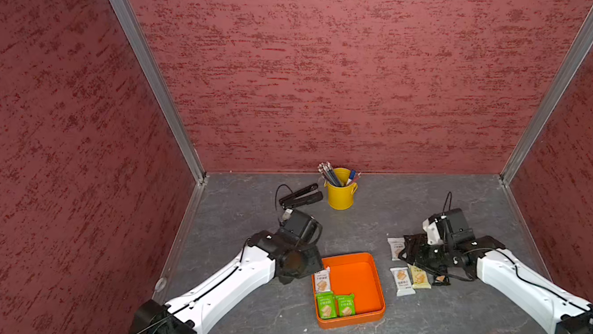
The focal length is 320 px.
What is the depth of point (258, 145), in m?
1.169
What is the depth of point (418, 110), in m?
1.056
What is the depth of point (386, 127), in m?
1.103
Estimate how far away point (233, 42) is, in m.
0.882
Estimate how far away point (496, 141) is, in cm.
116.4
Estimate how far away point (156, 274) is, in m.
1.000
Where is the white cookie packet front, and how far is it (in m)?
(401, 279), 0.946 m
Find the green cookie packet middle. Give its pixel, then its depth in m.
(346, 302), 0.898 m
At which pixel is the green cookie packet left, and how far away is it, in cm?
(326, 300), 88.3 cm
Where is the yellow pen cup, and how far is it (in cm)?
(340, 197), 109.3 cm
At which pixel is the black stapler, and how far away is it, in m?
(311, 193), 1.149 m
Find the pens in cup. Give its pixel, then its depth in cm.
(325, 168), 101.6 cm
